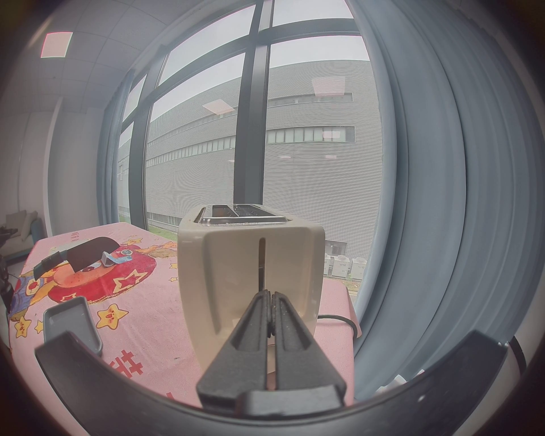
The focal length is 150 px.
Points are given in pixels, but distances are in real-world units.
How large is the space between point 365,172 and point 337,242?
0.324 m

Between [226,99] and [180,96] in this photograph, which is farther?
[180,96]

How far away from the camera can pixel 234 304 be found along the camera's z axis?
0.307ft

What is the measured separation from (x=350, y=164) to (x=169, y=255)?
733mm

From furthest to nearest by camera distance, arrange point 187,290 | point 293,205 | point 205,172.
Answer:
1. point 205,172
2. point 293,205
3. point 187,290

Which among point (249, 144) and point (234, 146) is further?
point (234, 146)

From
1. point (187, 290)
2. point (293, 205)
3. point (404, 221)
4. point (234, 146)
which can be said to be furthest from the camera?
point (234, 146)

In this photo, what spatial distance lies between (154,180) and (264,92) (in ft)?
4.072

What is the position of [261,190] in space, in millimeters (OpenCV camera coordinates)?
(-52, -133, 725)

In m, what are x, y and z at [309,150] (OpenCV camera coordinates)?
(0.168, -0.299, 0.612)

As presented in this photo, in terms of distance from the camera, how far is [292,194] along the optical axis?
2.221ft

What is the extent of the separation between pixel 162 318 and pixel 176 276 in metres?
0.130

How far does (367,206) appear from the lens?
553 mm

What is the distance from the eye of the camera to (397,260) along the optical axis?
1.139ft

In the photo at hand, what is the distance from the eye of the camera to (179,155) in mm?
967

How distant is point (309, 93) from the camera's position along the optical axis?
567mm

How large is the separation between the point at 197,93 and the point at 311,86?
2.827ft

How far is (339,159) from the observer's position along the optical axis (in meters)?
0.567

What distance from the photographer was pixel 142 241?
44.2 centimetres

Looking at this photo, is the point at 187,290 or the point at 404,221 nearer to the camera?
the point at 187,290

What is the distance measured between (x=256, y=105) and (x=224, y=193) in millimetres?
508

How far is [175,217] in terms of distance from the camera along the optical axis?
107.8cm

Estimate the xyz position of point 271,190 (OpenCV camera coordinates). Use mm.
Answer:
(0, -130, 717)
